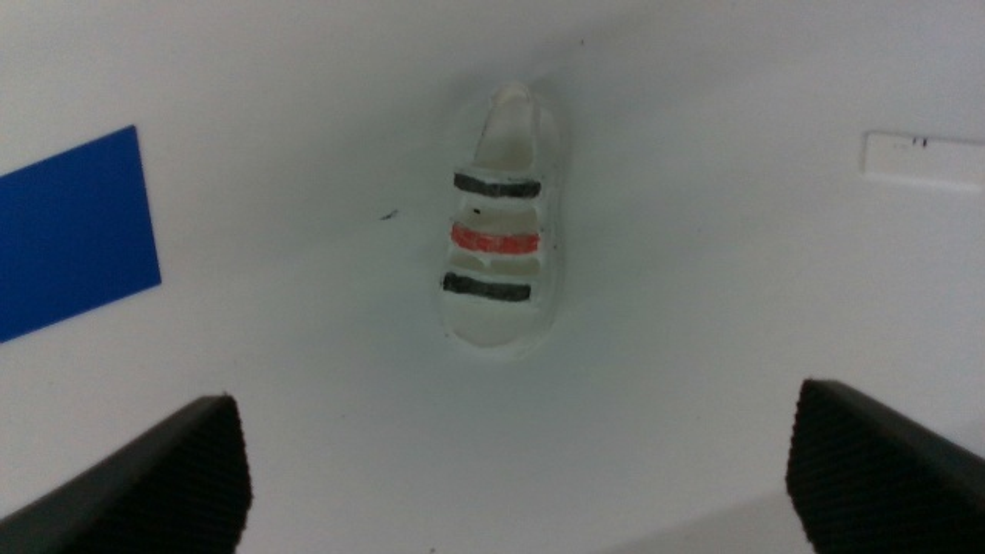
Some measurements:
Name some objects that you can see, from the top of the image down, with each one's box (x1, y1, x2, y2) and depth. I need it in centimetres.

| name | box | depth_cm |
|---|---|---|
| blue rectangular card | [0, 126, 160, 342] | 38.4 |
| white plastic strip | [863, 132, 985, 191] | 31.4 |

